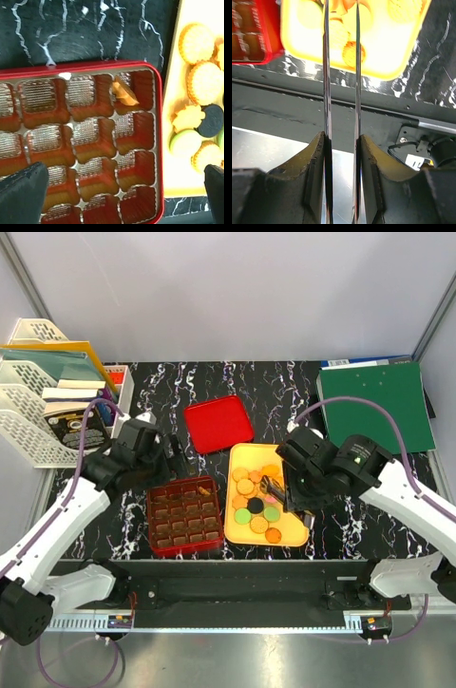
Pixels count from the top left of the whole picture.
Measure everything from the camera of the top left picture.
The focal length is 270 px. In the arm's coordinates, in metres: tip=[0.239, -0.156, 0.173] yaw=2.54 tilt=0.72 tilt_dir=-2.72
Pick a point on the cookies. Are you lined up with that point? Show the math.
Cookies: pixel (213, 82)
Spot straight below the gripper: (76, 122)
Gap right in the picture ≈ 0.175 m
Gap up in the picture ≈ 0.032 m
Picture right, in the arm's axes = (cos(yaw), sin(yaw)) = (cos(2.54), sin(2.54)) = (-0.824, 0.566)
Picture up, in the arm's axes = (-sin(yaw), cos(yaw)) = (-0.566, -0.824)
Move = gap right × picture right + gap up × picture up = 0.175 × (-0.824, 0.566) + 0.032 × (-0.566, -0.824) = (-0.162, 0.073) m
New position = tip + move = (0.239, -0.156) + (-0.162, 0.073) = (0.077, -0.083) m
Distance to move = √((-0.162)² + 0.073²) = 0.178 m
Lined up (within 0.02 m)? 0.178 ≥ 0.02, so no
